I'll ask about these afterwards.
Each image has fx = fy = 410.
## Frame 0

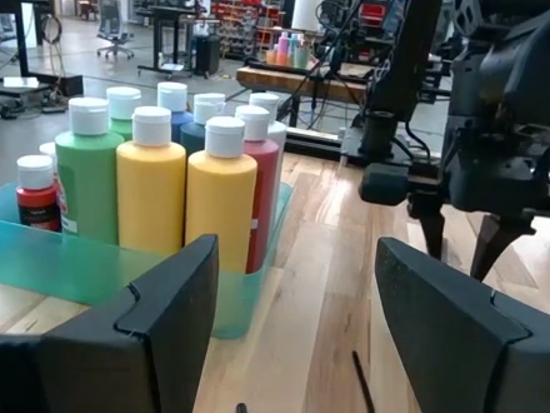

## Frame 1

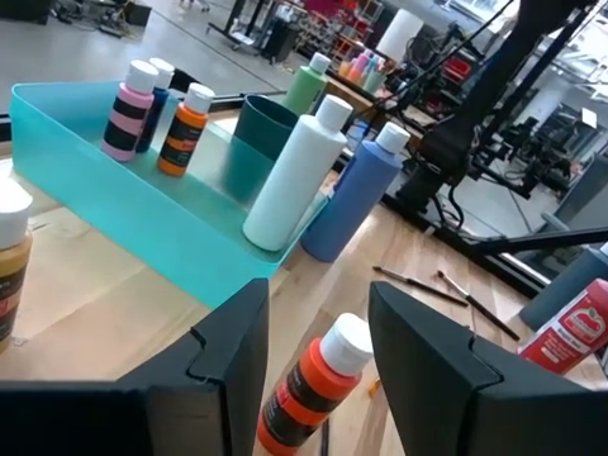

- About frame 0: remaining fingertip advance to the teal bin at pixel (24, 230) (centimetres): 20
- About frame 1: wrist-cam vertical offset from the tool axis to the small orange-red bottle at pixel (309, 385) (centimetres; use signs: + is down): 11
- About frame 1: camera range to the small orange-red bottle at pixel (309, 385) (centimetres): 23
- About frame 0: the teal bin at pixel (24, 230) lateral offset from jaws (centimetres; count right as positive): -20
